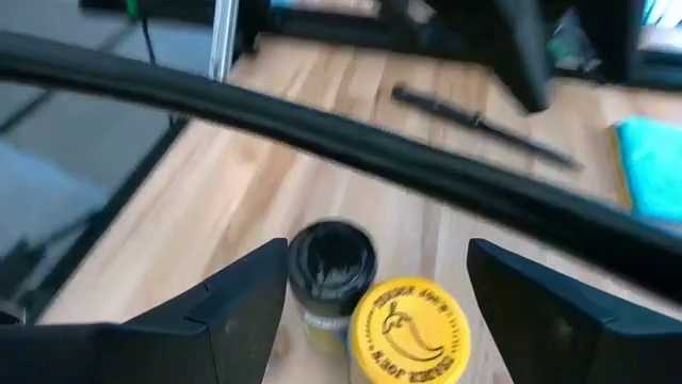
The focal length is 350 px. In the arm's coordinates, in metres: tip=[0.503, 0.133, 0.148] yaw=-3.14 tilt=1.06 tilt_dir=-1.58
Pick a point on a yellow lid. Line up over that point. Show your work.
Yellow lid: pixel (410, 342)
Where the gripper would land: (371, 309)
Offset right in the picture ≈ 0.015 m
Offset up in the picture ≈ -0.013 m
Picture right, in the arm's axes = (cos(yaw), sin(yaw)) = (cos(-3.14), sin(-3.14)) = (-1.000, -0.002)
Picture up, in the arm's axes = (-sin(yaw), cos(yaw)) = (0.002, -1.000)
Move = offset right · picture right + offset up · picture up = 0.015 · (-1.000, -0.002) + (-0.013) · (0.002, -1.000) = (-0.015, 0.013) m
Goal = tip + move = (0.503, 0.133) + (-0.015, 0.013) = (0.488, 0.146) m
Length of the move = √((-0.015)² + 0.013²) = 0.01985 m
Lined up before moving (within 0.02 m)? 0.01985 < 0.02, so yes
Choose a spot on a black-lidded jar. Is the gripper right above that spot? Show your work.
Black-lidded jar: pixel (333, 256)
Where the gripper would land: (371, 309)
Offset right in the picture ≈ -0.017 m
Offset up in the picture ≈ 0.026 m
Picture right, in the arm's axes = (cos(yaw), sin(yaw)) = (cos(-3.14), sin(-3.14)) = (-1.000, -0.002)
Picture up, in the arm's axes = (-sin(yaw), cos(yaw)) = (0.002, -1.000)
Move = offset right · picture right + offset up · picture up = -0.017 · (-1.000, -0.002) + 0.026 · (0.002, -1.000) = (0.017, -0.026) m
Goal = tip + move = (0.503, 0.133) + (0.017, -0.026) = (0.520, 0.107) m
Length of the move = √(0.017² + (-0.026)²) = 0.031 m
Lined up (within 0.02 m)? 0.031 ≥ 0.02, so no
